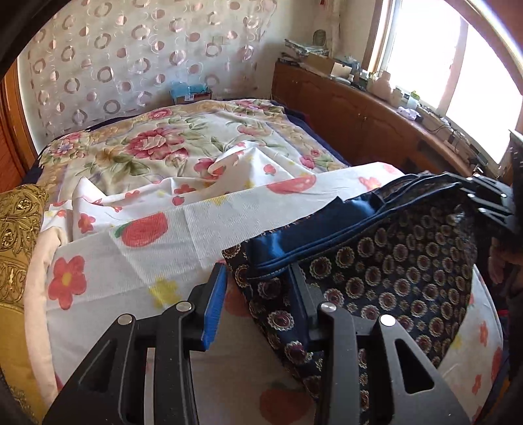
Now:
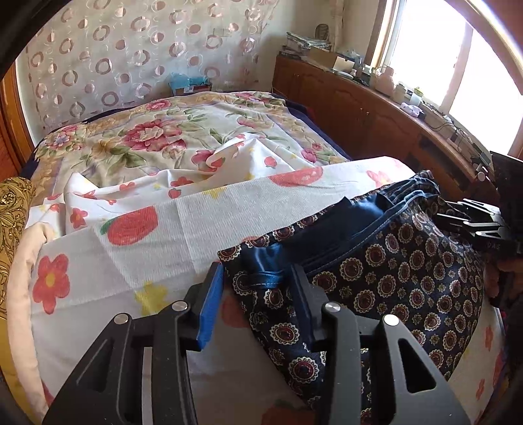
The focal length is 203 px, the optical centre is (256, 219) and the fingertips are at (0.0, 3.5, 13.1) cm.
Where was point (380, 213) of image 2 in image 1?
[372, 211]
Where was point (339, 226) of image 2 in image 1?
[333, 221]
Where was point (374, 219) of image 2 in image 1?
[366, 216]
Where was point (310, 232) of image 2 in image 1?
[305, 226]
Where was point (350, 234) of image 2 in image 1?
[344, 228]
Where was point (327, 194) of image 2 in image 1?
[319, 199]
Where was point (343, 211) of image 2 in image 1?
[337, 208]
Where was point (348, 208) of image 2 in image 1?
[341, 206]
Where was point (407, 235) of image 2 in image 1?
[395, 231]
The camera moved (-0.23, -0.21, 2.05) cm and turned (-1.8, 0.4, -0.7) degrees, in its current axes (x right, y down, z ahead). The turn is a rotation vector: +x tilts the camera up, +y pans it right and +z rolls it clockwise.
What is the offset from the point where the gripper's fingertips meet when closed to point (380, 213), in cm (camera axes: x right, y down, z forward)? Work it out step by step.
Match in image 1: (372, 211)
Lens distortion: too large to triangulate
Depth ≈ 14.5 cm
Right of the camera ≈ 10.2 cm
Down from the camera ≈ -0.5 cm
From the fingertips = (right, down, depth) - fingertips = (10.2, -0.5, 14.5) - (0.0, 3.5, 13.1) = (10.2, -4.0, 1.4) cm
If I closed now, would that point be between the fingertips? no
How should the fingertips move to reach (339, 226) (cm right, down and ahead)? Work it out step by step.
Match in image 1: (333, 221)
Lens distortion: too large to triangulate
Depth ≈ 14.0 cm
Right of the camera ≈ 6.1 cm
Down from the camera ≈ 0.5 cm
From the fingertips = (right, down, depth) - fingertips = (6.1, 0.5, 14.0) - (0.0, 3.5, 13.1) = (6.1, -3.0, 0.9) cm
If I closed now, would that point be between the fingertips? no
